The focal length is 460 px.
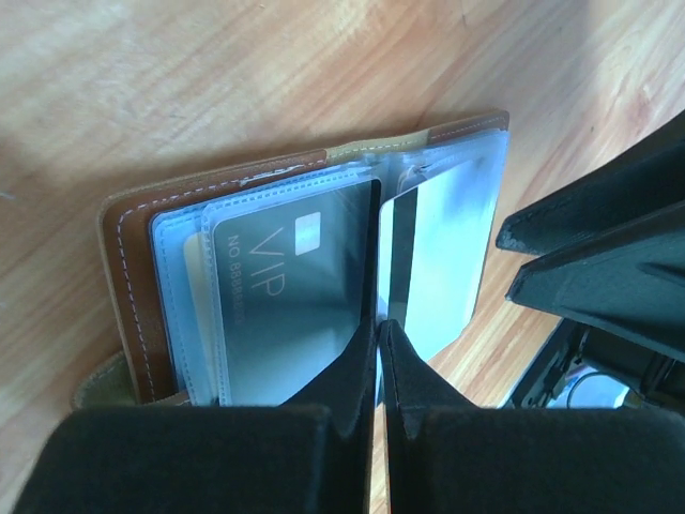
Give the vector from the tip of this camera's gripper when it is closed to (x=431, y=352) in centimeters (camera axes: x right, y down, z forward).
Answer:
(2.4, 1.9, 3.8)

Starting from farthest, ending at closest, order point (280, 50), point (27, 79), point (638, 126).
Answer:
point (638, 126)
point (280, 50)
point (27, 79)

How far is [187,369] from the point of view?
11.4cm

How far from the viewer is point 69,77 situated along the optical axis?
0.294ft

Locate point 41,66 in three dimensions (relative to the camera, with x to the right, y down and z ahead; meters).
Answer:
(-0.053, -0.034, 0.086)

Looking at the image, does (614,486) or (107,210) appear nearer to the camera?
(614,486)

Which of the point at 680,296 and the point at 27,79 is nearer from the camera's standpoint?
the point at 27,79

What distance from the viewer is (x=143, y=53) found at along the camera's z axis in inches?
3.76

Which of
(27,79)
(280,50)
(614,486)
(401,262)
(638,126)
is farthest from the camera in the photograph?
(638,126)

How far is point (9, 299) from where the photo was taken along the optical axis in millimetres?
98

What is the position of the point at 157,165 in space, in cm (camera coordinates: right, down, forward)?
(-4.1, -2.0, 10.6)

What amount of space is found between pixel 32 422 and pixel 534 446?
118 millimetres

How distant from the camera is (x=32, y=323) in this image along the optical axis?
0.335 ft

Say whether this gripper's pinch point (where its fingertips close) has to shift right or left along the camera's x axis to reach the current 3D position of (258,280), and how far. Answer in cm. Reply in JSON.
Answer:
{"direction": "left", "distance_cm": 3.4}

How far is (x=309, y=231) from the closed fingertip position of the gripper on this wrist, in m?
0.04

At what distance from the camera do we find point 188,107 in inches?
4.15

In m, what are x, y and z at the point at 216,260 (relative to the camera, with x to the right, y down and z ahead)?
(-0.028, 0.001, 0.108)

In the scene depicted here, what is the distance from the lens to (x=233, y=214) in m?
0.11

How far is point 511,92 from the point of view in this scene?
185 millimetres

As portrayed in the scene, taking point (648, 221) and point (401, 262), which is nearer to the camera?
point (648, 221)

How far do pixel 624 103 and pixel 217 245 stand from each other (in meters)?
0.28

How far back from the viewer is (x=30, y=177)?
92 mm

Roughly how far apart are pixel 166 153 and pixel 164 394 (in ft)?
0.19

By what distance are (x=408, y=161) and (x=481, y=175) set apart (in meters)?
0.04

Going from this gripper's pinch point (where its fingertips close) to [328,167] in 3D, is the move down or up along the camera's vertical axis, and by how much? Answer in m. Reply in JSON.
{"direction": "up", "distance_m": 0.044}

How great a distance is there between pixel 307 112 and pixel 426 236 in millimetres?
57

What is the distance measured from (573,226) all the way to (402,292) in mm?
63
